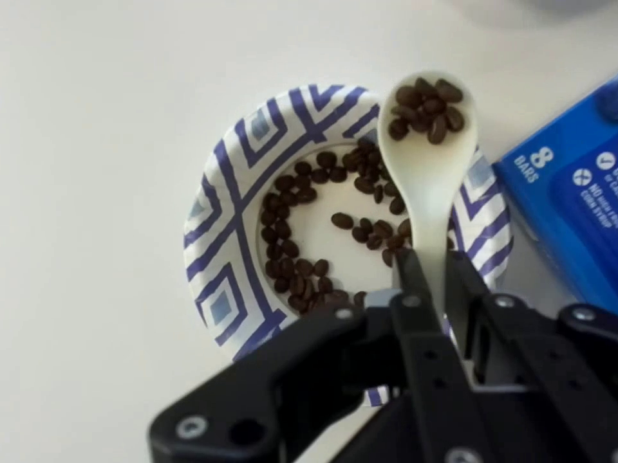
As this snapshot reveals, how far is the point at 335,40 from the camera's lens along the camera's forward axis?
0.252 metres

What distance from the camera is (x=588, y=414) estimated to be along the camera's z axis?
7.5 centimetres

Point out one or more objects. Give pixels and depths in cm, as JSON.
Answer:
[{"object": "white spoon", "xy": [422, 163], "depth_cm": 17.3}]

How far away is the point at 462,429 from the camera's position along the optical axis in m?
0.073

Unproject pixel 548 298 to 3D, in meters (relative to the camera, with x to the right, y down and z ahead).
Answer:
(0.124, 0.035, 0.237)

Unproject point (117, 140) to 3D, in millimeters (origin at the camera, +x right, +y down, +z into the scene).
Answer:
(-109, -52, 281)

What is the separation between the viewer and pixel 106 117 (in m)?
0.282

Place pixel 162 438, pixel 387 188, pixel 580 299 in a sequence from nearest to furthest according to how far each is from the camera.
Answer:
pixel 162 438, pixel 580 299, pixel 387 188

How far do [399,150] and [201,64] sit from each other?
14.5 cm

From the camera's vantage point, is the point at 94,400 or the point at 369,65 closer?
the point at 369,65

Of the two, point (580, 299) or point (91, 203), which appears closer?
point (580, 299)

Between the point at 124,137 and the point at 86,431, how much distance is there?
6.95 inches

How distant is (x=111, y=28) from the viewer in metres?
0.278

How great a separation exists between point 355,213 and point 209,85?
109 mm

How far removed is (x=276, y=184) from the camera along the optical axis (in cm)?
24.6

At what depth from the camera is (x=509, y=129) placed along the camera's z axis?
9.24 inches

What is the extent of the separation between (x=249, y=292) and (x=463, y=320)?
0.428ft

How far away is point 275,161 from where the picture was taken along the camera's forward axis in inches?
9.23
